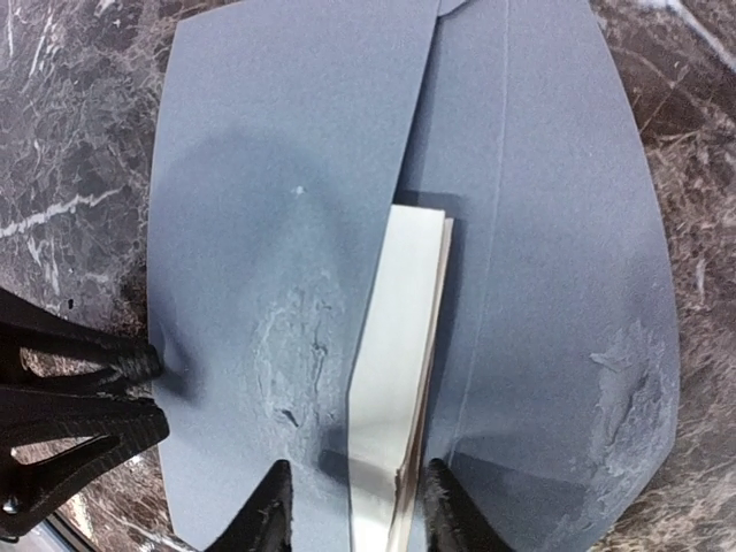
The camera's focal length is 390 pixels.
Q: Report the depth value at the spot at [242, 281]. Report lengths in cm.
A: Approximately 11.1 cm
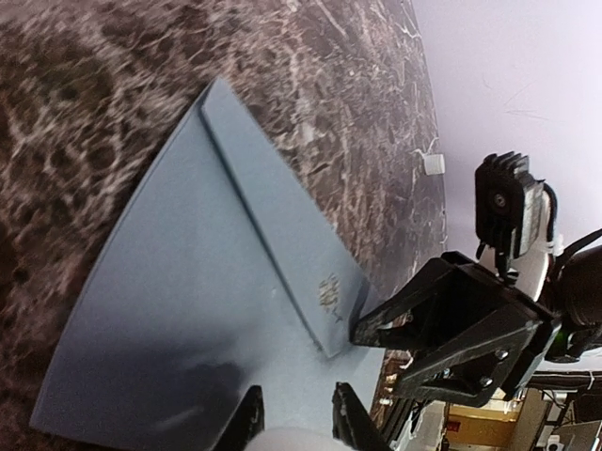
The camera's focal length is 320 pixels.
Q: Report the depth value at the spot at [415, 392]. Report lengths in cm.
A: Approximately 14.0 cm
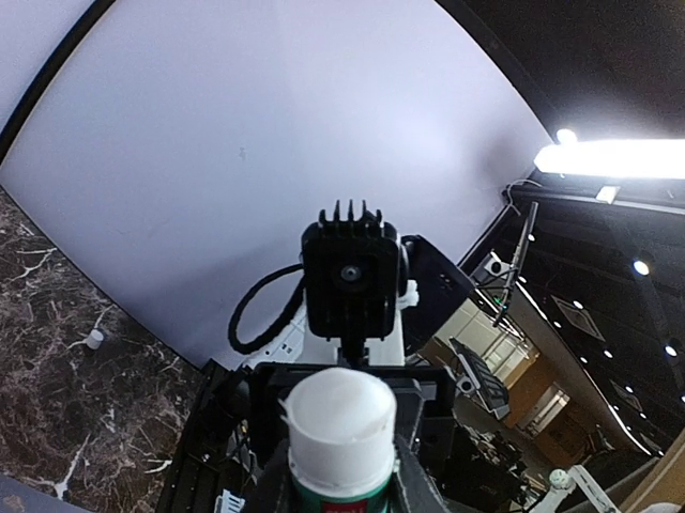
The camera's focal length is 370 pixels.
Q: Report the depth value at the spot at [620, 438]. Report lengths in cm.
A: Approximately 410.1 cm
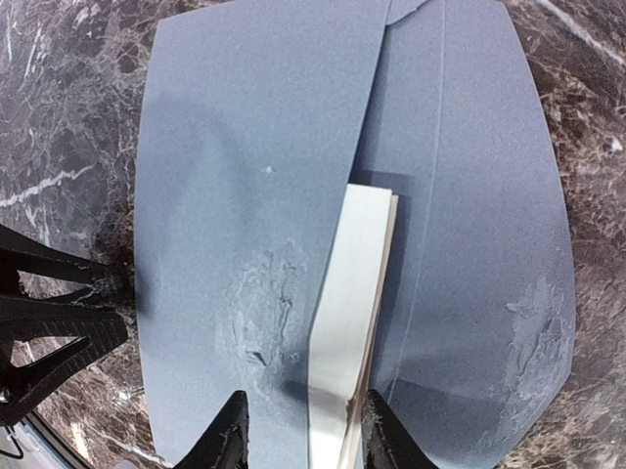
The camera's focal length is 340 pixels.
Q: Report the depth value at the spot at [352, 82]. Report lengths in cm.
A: Approximately 9.2 cm
